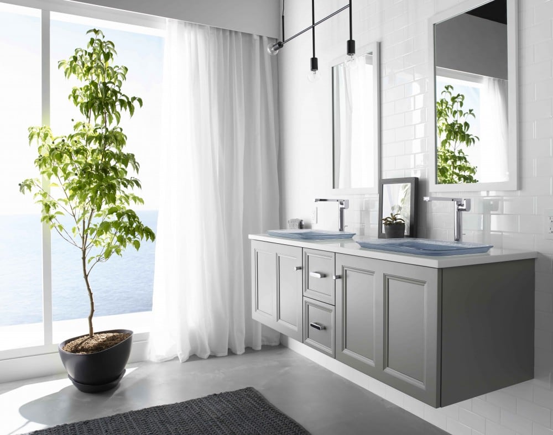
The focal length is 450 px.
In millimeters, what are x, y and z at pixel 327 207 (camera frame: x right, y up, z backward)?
(388, 76, -3453)

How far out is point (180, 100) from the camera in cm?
365

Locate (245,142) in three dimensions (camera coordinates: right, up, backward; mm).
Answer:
(-265, 649, -3924)

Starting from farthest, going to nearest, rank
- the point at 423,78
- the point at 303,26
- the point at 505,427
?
the point at 303,26 > the point at 423,78 > the point at 505,427

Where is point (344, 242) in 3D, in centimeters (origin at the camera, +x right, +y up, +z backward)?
(39, -14, -261)

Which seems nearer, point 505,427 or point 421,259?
point 421,259

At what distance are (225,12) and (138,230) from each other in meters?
1.99

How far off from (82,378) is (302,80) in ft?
8.91

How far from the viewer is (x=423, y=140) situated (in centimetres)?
256

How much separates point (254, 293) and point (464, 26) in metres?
2.10

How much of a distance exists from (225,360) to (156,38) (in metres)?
11.7

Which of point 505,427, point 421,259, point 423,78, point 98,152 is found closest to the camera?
point 421,259

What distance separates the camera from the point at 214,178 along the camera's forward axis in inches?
148

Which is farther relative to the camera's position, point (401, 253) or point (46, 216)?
point (46, 216)

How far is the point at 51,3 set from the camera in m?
3.30

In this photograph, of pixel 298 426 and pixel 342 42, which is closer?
pixel 298 426

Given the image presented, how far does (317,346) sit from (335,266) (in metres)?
0.51

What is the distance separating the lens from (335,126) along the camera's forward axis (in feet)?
10.8

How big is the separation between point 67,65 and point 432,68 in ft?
7.73

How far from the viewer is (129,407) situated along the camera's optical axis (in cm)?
276

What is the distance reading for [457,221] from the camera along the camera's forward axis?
2.27m

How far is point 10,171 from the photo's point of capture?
11203 mm

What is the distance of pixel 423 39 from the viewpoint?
2.53 meters
